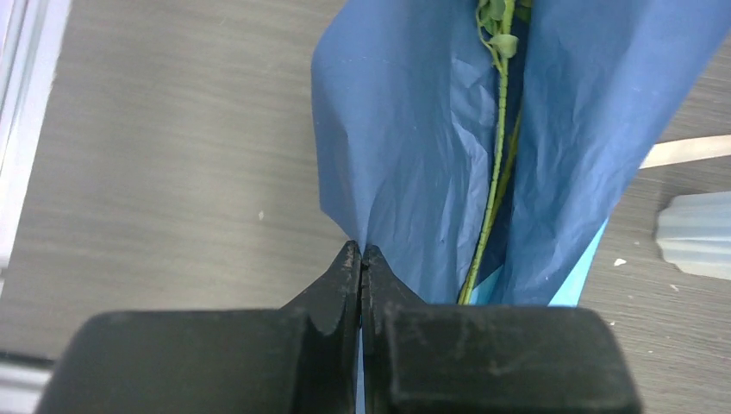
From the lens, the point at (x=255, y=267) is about 35 cm away.
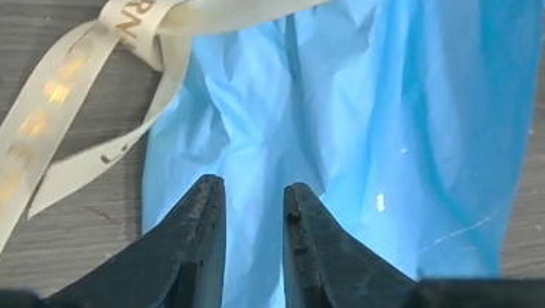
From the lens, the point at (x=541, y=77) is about 36 cm away.
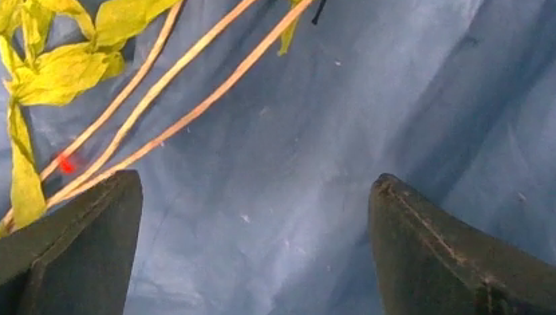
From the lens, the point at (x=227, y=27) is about 14 cm away.
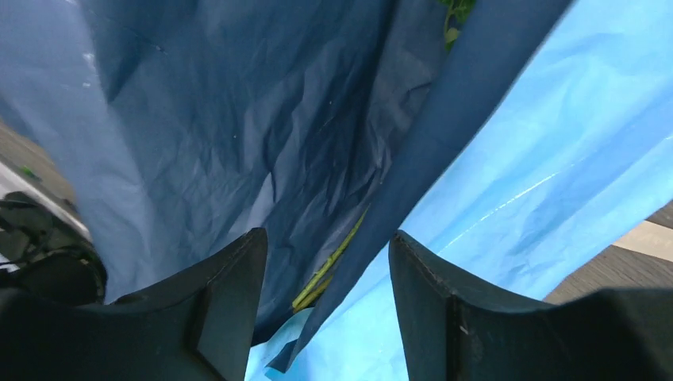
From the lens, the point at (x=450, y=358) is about 7 cm away.
